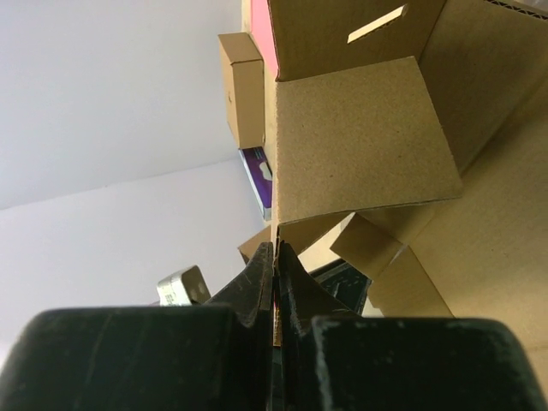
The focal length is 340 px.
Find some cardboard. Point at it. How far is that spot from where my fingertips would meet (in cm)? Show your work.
Where the fingertips would meet: at (277, 251), depth ≈ 14.9 cm
Cardboard: at (241, 57), depth ≈ 52.3 cm
Forward = object depth − fingertip depth = 52.3 − 14.9 = 37.4 cm
Right of the fingertips ≈ -6.1 cm
Down from the fingertips ≈ -25.6 cm
Straight-line distance = √(forward² + right² + down²) = √(37.4² + (-6.1)² + (-25.6)²) = 45.7 cm
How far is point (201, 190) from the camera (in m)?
0.97
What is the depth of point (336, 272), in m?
0.28
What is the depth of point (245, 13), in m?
0.55
